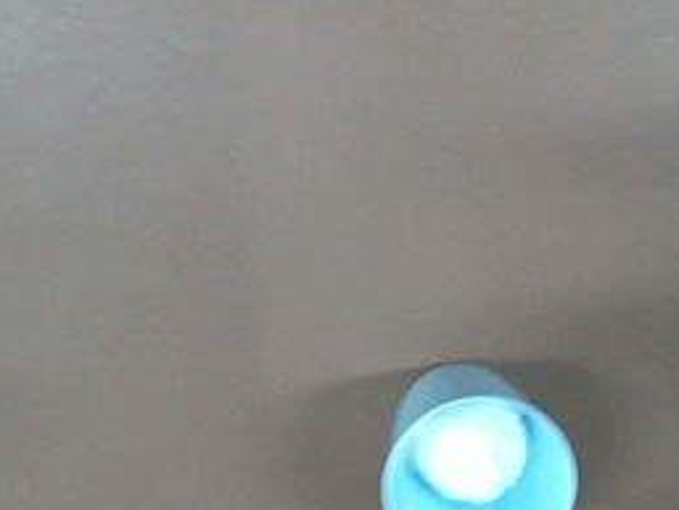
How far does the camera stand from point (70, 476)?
50.1cm

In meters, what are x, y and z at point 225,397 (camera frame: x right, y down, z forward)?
(-0.054, 0.068, 0.492)

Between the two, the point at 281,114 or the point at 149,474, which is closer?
the point at 281,114

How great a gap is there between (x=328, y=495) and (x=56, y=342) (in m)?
0.149

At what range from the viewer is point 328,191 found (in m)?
0.473

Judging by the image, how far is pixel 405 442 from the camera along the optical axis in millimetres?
420

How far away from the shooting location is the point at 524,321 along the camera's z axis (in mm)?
483

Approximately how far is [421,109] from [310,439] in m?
0.166

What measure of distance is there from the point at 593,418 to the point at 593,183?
0.115m

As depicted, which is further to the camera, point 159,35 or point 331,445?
point 331,445

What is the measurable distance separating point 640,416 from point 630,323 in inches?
1.85

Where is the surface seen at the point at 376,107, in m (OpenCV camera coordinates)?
(0.017, -0.067, 0.465)

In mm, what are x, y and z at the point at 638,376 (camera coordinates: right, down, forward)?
(144, 58, 487)

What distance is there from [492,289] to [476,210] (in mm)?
39

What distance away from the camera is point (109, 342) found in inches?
19.20

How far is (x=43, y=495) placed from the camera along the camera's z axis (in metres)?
0.502

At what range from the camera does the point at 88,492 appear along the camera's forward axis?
1.647ft

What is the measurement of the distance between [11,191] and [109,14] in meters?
0.093

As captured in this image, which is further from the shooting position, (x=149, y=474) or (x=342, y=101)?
(x=149, y=474)

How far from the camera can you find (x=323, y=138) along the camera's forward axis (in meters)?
0.468

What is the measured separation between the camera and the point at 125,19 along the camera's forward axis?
460 millimetres
